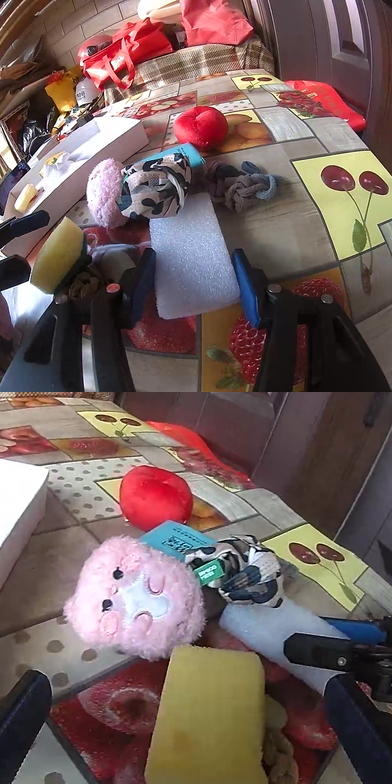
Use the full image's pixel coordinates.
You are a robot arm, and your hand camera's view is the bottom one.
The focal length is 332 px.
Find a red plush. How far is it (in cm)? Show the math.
Position in the image: (156, 496)
Edge pixels: (118, 503), (189, 488)
Size in the image = √((189 − 118)² + (503 − 488)²) = 73 px
Real size ≈ 6.3 cm
Distance from the camera = focal length × real size ÷ size in the image = 332 × 6.3 ÷ 73 = 28.7 cm
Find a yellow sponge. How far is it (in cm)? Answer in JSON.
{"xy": [210, 724], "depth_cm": 11.8}
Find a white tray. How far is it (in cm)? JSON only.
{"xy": [3, 557], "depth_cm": 17.1}
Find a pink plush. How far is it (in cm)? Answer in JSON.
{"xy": [137, 605], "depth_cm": 16.2}
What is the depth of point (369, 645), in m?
0.159
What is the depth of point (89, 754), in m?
0.132
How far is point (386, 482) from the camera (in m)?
0.526
